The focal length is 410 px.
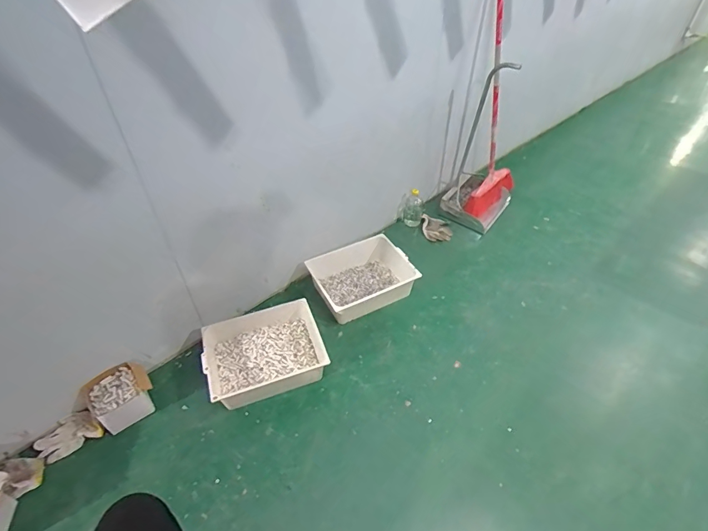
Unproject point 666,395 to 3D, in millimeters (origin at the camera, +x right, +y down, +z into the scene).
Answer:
(972, 404, 1286)

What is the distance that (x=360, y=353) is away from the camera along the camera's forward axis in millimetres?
1395

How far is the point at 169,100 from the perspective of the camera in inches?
37.04

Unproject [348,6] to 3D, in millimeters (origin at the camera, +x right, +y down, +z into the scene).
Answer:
(-15, -742, 1183)

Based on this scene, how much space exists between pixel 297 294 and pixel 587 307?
3.608ft

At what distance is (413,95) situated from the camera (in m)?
1.584

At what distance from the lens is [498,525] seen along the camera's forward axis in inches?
40.82

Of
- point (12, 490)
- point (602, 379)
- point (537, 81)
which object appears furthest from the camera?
point (537, 81)

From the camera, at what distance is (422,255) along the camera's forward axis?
5.925 ft

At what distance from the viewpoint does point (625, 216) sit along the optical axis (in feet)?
6.538

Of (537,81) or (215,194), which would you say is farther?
(537,81)

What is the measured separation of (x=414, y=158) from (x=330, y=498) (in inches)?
51.66

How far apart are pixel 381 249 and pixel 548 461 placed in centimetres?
91.3

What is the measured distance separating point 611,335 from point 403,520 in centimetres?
95.9

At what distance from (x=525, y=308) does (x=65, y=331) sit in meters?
1.498

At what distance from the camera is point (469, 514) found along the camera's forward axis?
1.060 m

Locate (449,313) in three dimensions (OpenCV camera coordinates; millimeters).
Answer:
(351, 177, 1520)

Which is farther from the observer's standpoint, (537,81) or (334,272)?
(537,81)

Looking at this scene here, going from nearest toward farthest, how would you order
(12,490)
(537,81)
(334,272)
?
(12,490)
(334,272)
(537,81)

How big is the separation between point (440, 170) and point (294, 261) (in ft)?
2.761

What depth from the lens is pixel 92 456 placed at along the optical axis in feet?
3.791

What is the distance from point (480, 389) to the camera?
129.5 centimetres

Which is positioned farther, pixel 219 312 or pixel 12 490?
pixel 219 312
